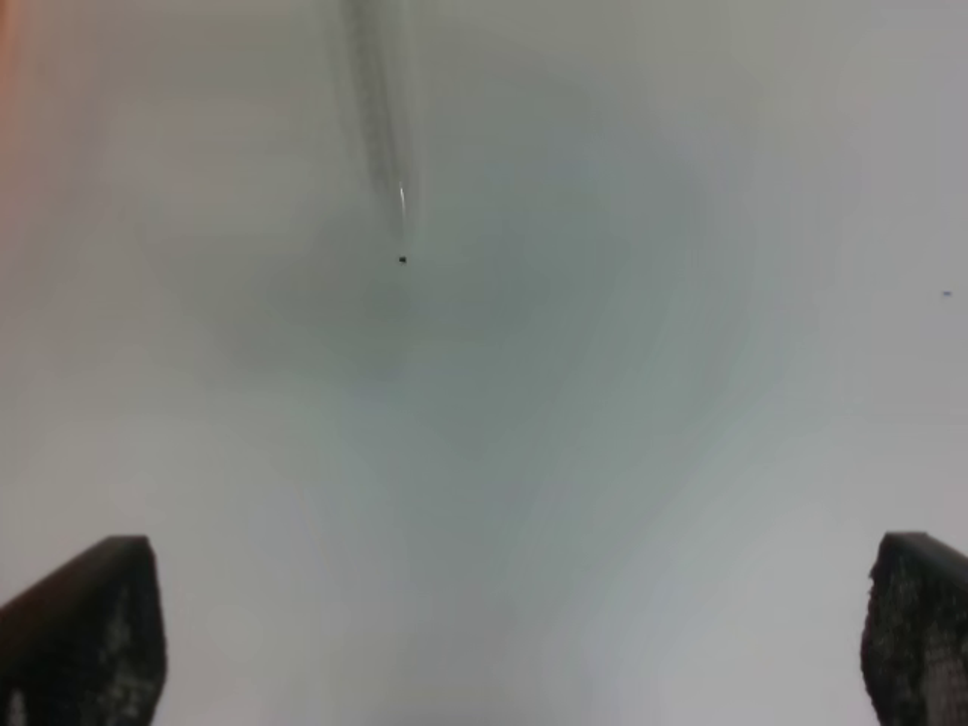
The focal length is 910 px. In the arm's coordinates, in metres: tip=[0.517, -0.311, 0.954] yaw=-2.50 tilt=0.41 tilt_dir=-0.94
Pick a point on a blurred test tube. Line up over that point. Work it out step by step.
Blurred test tube: pixel (380, 129)
Spot straight below the gripper: (489, 463)
Error right in the picture ≈ -0.041 m
Error up in the picture ≈ 0.128 m
Picture right, in the arm's axes = (cos(yaw), sin(yaw)) = (cos(-2.50), sin(-2.50)) = (-0.801, -0.598)
Picture up, in the arm's axes = (-sin(yaw), cos(yaw)) = (0.598, -0.801)
Move = error right × picture right + error up × picture up = -0.041 × (-0.801, -0.598) + 0.128 × (0.598, -0.801) = (0.109, -0.078) m
New position = tip + move = (0.517, -0.311) + (0.109, -0.078) = (0.626, -0.389) m
Distance to move = √(0.109² + (-0.078)²) = 0.134 m
Lined up to begin with (within 0.02 m)? 0.134 ≥ 0.02, so no
